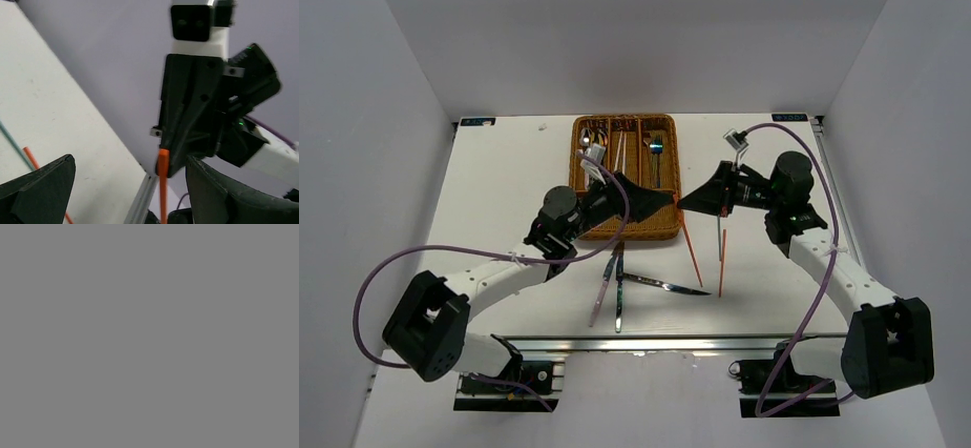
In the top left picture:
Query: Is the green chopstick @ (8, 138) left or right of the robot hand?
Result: Left, no doubt.
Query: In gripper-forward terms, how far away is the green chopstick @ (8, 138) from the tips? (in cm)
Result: 16 centimeters or so.
